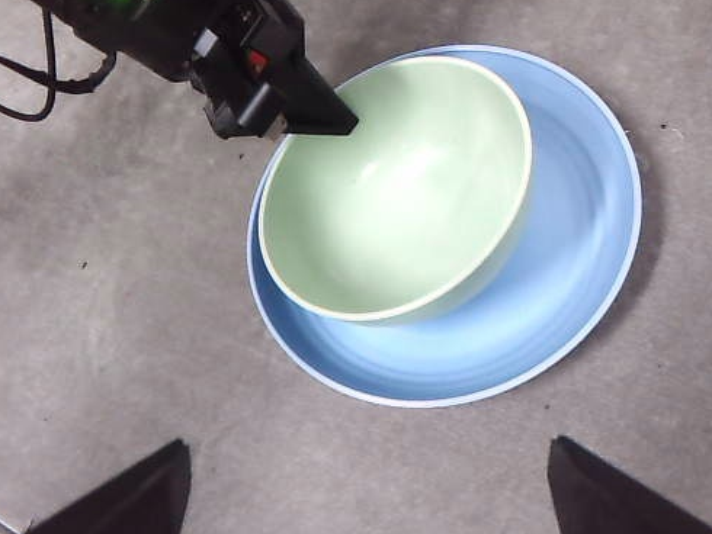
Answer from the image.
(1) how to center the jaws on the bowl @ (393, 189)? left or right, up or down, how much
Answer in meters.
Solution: right 0.013; up 0.001
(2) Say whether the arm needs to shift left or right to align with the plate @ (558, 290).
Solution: right
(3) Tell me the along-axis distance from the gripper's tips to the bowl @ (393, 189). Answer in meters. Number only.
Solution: 0.250
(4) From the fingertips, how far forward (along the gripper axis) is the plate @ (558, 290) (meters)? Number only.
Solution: 0.194
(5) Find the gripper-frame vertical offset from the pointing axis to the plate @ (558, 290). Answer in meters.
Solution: down 0.038
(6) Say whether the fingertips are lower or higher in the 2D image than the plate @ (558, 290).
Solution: lower
